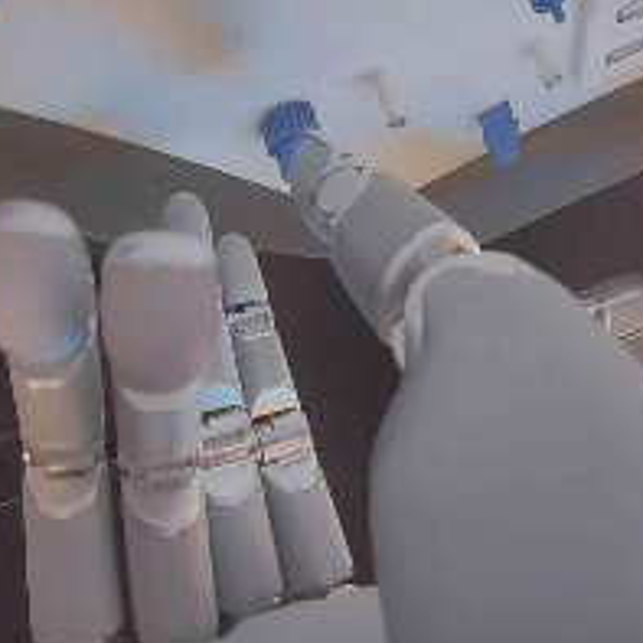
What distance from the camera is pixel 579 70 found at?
7.30 inches

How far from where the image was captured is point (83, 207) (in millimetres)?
173

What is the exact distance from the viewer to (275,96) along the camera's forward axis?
0.156 meters

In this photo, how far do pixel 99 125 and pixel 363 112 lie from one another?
4.41 inches

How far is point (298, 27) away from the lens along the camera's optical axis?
4.94 inches

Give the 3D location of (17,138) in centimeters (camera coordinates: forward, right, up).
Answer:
(11.8, -9.8, 4.7)

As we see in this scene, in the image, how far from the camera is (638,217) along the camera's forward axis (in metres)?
0.566

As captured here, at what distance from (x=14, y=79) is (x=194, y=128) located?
6.9cm

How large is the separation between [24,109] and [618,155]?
51.1 centimetres

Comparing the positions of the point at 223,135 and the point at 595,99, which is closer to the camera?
the point at 223,135

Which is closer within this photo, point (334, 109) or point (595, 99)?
point (334, 109)

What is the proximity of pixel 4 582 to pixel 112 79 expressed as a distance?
62.4 centimetres

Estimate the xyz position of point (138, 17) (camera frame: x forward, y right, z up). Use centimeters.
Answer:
(10.0, -4.9, 6.3)

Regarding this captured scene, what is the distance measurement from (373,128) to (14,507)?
0.631 metres

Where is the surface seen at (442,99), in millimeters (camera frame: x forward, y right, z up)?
(197, 57, 87)

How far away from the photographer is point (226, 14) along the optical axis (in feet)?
0.365

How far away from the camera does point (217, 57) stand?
126 millimetres

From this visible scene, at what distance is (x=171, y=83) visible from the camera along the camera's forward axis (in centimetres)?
12.8

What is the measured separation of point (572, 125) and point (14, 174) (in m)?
0.337

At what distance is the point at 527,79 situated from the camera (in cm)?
19.8
